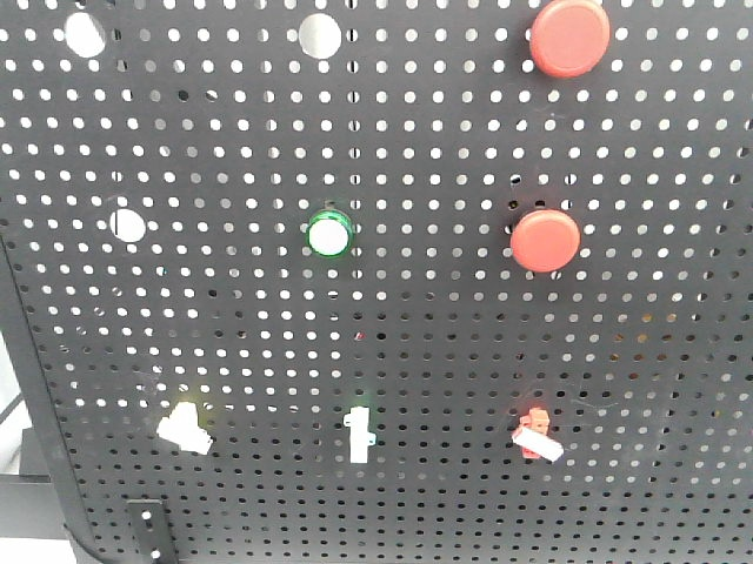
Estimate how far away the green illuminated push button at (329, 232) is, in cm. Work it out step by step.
Edge pixels: (306, 232), (352, 232)
Physical size ≈ 2.8 cm
Apparent size = 352 − 306 = 46 px
Focal length ≈ 580 px
Depth = focal length × physical size ÷ apparent size = 580 × 2.8 ÷ 46 = 35.3 cm
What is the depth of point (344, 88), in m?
0.32
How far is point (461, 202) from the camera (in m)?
0.35
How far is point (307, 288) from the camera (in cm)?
37.7
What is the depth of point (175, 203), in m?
0.35
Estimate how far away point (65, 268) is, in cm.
38.0
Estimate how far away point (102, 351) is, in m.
0.41
